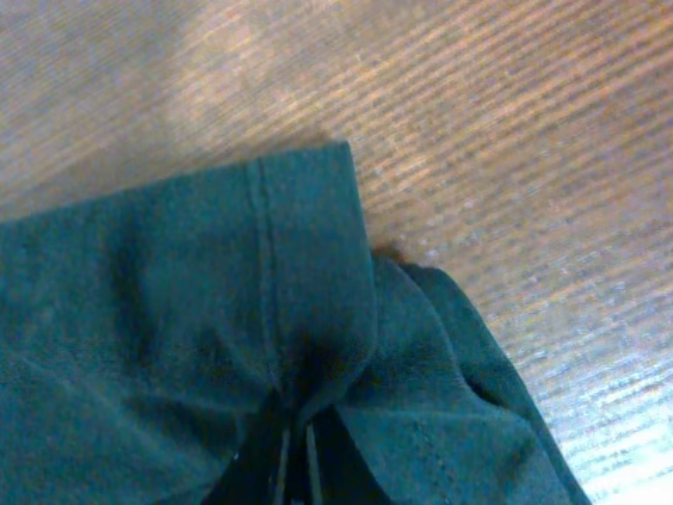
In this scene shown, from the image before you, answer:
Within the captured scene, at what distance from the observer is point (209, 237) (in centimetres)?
11.4

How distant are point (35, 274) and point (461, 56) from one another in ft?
0.411

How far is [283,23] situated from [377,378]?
0.094 metres

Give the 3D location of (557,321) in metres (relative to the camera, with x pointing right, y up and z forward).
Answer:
(0.049, -0.016, 0.106)

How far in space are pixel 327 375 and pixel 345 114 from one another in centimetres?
6.4

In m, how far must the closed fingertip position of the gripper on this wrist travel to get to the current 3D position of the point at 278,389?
0.017

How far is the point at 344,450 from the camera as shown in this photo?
6.8 cm

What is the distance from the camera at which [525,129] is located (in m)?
0.111

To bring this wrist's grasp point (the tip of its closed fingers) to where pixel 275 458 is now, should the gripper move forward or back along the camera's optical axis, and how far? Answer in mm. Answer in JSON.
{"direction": "back", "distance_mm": 29}

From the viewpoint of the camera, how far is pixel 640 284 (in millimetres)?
105

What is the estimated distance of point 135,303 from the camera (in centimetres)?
11.5

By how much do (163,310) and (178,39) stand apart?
7.4cm

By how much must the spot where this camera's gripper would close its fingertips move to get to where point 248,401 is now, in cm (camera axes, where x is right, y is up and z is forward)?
(-1.3, -0.2, 1.6)

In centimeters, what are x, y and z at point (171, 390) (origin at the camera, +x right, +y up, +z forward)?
(-4.2, -3.5, 11.2)

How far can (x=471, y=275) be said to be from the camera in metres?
0.109

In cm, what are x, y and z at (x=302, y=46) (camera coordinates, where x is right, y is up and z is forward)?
(-0.9, 5.4, 11.8)

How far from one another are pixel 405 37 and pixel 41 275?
0.115 meters

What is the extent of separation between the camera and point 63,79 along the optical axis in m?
0.124

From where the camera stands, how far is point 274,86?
118 mm

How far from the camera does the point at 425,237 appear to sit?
0.111 meters

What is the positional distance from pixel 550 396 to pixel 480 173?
0.053 meters

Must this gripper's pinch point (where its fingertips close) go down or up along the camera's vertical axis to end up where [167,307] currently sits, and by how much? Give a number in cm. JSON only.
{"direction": "up", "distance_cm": 2.0}
